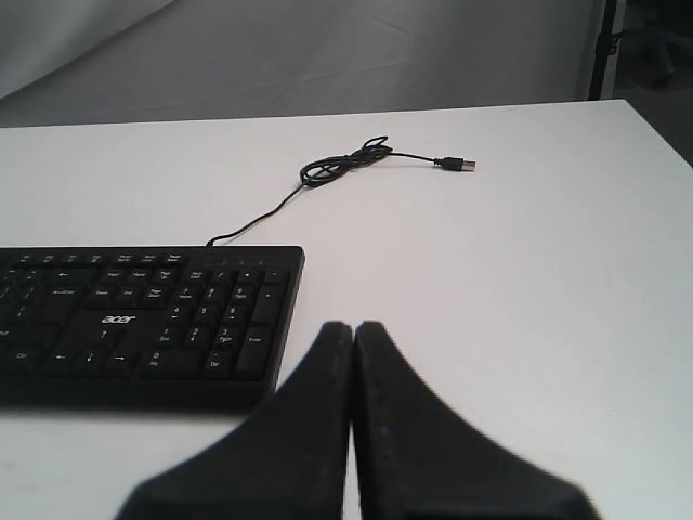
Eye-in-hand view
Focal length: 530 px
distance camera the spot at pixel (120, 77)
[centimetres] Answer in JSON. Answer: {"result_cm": 116.4}
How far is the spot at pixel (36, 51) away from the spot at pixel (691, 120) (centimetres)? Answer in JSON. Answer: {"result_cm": 250.3}
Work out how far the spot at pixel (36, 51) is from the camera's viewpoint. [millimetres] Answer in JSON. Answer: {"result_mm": 1123}
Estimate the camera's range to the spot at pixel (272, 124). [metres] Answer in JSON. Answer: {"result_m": 0.673}
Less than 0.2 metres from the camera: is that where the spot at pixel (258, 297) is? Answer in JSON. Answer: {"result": false}
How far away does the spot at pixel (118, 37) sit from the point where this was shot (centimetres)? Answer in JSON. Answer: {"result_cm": 111.5}
